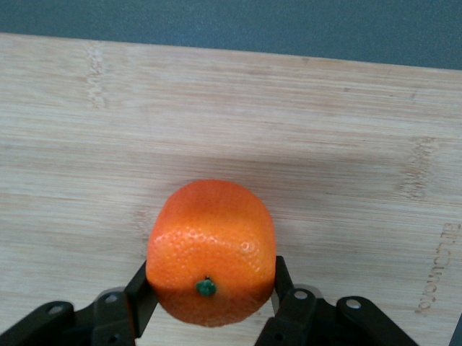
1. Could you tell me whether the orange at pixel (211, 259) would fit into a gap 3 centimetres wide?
No
